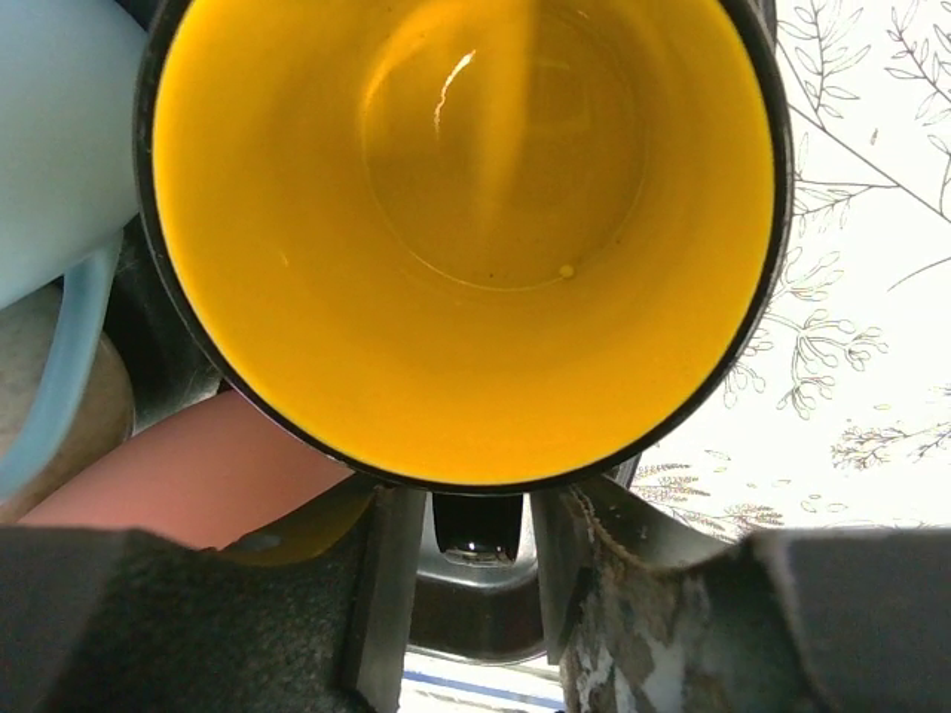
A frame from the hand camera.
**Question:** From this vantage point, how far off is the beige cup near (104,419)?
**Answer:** 17.4 centimetres.

